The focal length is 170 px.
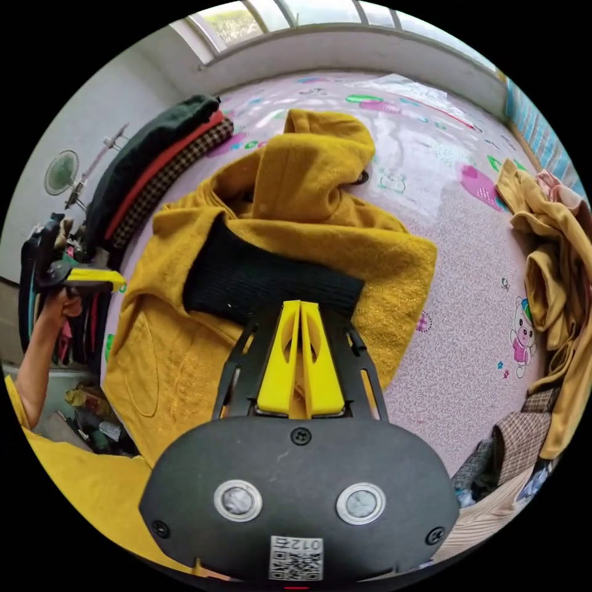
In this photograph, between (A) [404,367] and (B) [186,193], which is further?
(B) [186,193]

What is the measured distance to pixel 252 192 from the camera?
0.273 m

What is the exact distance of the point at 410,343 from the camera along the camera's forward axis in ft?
0.654

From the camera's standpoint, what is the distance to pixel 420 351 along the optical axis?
19.3 centimetres

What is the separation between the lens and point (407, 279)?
17.1 centimetres

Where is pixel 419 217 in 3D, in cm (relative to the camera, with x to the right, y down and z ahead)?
(20.3, -13.6, 22.3)

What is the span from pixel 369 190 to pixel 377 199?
0.083ft

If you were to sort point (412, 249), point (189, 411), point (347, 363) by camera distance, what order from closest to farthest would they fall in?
point (347, 363) < point (412, 249) < point (189, 411)

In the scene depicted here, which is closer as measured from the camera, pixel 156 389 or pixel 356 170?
pixel 356 170

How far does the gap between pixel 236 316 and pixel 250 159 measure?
0.809ft

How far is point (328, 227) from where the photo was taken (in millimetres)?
181

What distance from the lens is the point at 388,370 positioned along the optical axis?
17.4 cm

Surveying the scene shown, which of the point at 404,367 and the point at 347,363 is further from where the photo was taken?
the point at 404,367

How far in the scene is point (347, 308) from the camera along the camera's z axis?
0.173 meters

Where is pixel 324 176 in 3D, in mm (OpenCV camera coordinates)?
(33, -143, 169)

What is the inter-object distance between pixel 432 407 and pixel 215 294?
0.349 meters

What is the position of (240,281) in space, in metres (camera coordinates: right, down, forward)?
(-0.072, -0.024, 0.213)

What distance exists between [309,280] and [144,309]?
0.375m

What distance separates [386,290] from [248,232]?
0.195 meters

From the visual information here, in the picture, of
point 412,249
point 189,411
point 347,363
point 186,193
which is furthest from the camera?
point 186,193

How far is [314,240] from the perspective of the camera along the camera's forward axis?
18.9cm

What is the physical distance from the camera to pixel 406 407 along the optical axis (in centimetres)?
18.2

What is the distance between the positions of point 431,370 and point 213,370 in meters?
0.319
